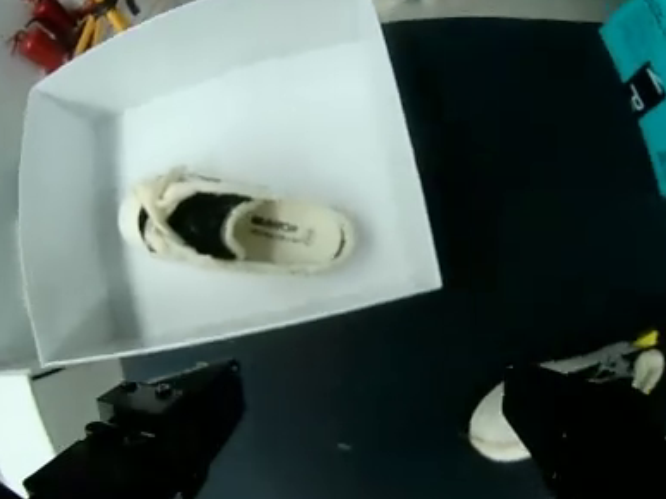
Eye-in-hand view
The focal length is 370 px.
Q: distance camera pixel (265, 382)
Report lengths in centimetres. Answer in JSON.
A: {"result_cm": 38.0}
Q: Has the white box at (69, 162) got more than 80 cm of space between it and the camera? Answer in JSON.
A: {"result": false}
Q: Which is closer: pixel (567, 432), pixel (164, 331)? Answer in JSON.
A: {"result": "pixel (567, 432)"}
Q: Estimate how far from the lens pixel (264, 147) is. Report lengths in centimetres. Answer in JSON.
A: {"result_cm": 38.7}
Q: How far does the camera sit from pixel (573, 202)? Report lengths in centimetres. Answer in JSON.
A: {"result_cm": 37.3}
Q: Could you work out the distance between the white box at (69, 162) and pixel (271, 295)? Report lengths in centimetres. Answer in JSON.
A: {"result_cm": 30.6}
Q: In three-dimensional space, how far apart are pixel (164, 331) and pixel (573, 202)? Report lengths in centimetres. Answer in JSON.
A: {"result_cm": 51.5}
